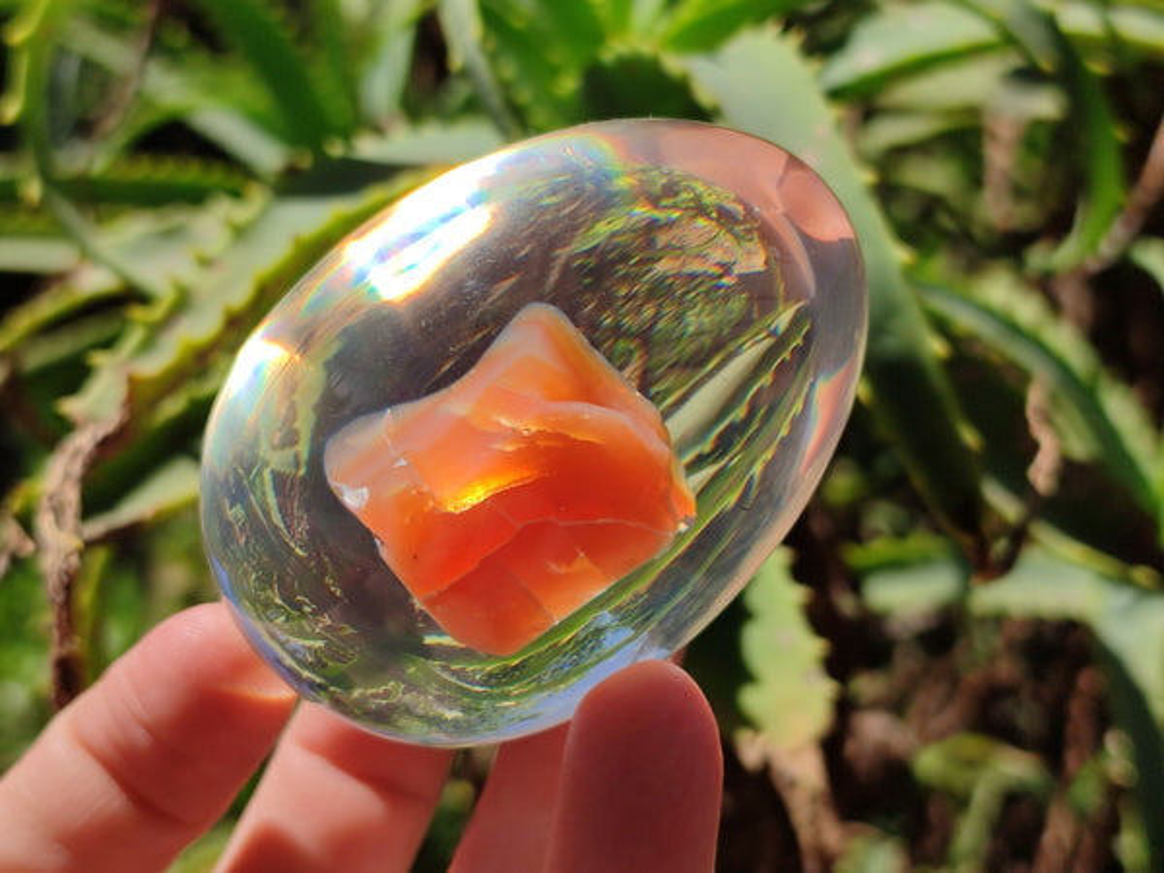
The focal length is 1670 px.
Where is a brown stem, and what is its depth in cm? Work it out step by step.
Location: (64, 549)
Opposite edges: (57, 705), (76, 429)
Size in pixels = √((76 − 57)² + (705 − 429)²) = 277 px
Real size ≈ 7.0 cm
Distance = focal length × real size ÷ size in pixels = 1670 × 7.0 ÷ 277 = 42.2 cm
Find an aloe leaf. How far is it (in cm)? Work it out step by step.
Location: (895, 309)
Opposite edges: (747, 33), (984, 549)
Size in pixels = √((984 − 747)² + (549 − 33)²) = 568 px
Real size ≈ 14.1 cm
Distance = focal length × real size ÷ size in pixels = 1670 × 14.1 ÷ 568 = 41.5 cm
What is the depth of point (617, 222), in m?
0.372
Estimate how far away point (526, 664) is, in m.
0.368
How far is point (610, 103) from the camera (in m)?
0.469
